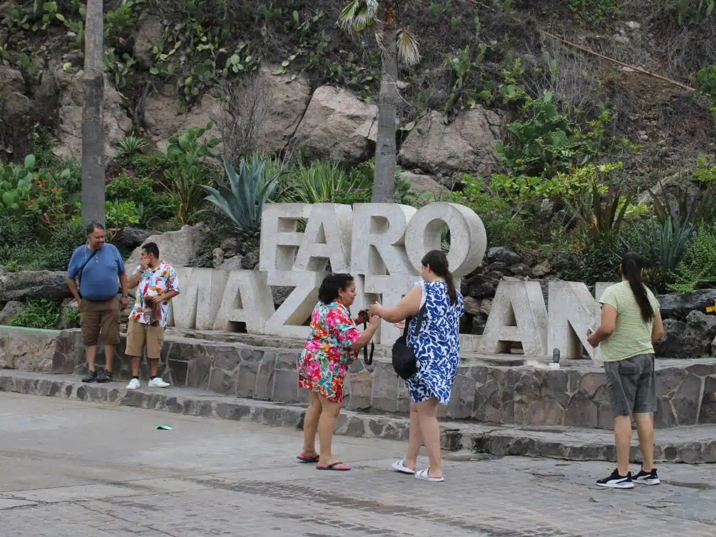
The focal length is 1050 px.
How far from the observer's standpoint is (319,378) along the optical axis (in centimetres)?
829

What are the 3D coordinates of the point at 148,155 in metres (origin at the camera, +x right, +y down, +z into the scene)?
(-4.58, -2.46, 22.94)

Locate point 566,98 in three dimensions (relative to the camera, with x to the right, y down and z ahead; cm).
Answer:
(452, -369, 2263)

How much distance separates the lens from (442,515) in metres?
6.73

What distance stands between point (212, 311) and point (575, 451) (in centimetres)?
635

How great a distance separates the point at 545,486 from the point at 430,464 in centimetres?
88

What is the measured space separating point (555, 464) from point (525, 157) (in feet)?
38.7

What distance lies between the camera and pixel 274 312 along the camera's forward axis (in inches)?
534

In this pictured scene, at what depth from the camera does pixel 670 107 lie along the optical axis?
23.6 meters

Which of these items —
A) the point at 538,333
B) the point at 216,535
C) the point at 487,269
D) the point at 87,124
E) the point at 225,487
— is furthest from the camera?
the point at 87,124

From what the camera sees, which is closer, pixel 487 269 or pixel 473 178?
pixel 487 269

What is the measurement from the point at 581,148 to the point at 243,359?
10.1 m

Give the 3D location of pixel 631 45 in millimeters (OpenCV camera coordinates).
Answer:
(6740, -5501, 25626)

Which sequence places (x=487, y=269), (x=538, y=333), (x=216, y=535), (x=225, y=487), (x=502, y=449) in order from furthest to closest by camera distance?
(x=487, y=269)
(x=538, y=333)
(x=502, y=449)
(x=225, y=487)
(x=216, y=535)

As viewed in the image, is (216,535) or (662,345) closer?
(216,535)

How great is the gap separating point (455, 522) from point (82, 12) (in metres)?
20.9

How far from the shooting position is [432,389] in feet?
25.8

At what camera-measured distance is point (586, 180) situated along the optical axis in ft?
56.4

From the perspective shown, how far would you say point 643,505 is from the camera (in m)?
7.23

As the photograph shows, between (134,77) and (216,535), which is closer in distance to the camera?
(216,535)

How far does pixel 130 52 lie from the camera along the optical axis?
82.7 feet

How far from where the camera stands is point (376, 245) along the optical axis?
12.5 meters

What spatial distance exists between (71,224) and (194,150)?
3.28 metres
